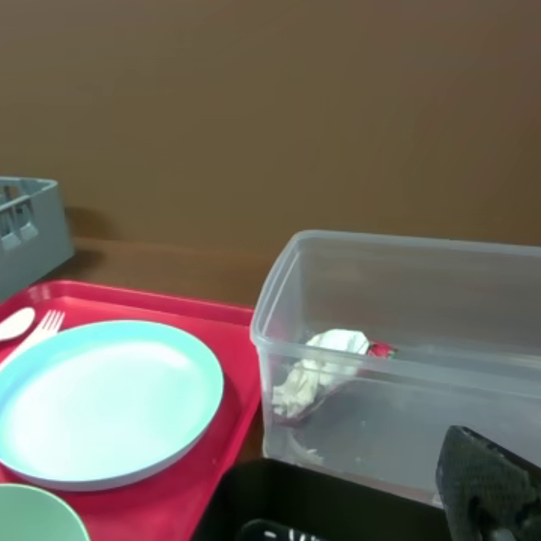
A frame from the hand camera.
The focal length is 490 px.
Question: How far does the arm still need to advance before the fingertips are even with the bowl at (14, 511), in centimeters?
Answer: ~10.7 centimeters

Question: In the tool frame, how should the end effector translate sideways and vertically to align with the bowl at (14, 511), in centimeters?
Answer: left: 10.1 centimeters / down: 15.2 centimeters

